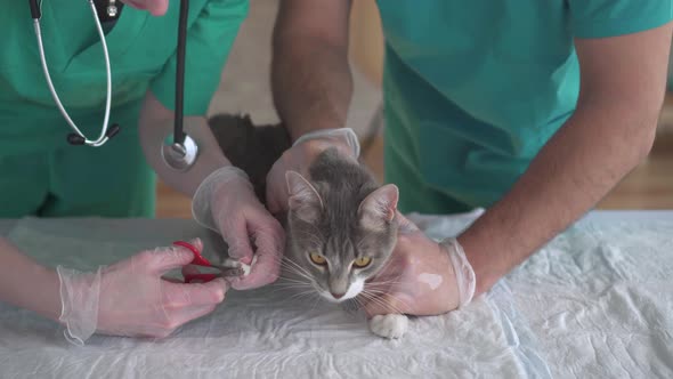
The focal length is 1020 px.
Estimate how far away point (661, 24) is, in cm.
100.2
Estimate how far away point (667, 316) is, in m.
1.02
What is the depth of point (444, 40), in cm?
115.8
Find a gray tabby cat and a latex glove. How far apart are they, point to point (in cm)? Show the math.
Gray tabby cat: at (325, 216), depth ~ 103.3 cm
Latex glove: at (134, 297), depth ~ 98.4 cm
Gap across the image ~ 20.0 cm
Depth gap = 103.3 - 98.4 = 4.9 cm
Straight-line distance = sqrt(gap across the image**2 + depth gap**2) = sqrt(20.0**2 + 4.9**2) = 20.6 cm
